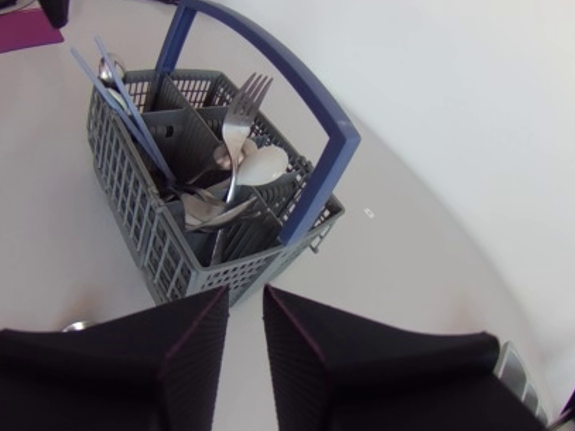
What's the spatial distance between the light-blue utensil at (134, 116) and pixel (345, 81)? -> about 63.4 centimeters
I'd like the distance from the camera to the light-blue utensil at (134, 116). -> about 23.5 centimeters
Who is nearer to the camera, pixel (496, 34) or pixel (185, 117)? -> pixel (185, 117)
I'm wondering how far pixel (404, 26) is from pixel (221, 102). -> about 52.9 centimeters
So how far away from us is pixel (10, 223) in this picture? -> about 22.7 centimeters
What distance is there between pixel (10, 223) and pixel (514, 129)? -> about 83.5 centimeters
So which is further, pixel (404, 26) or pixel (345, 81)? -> pixel (345, 81)
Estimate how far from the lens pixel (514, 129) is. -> about 53.5 centimeters
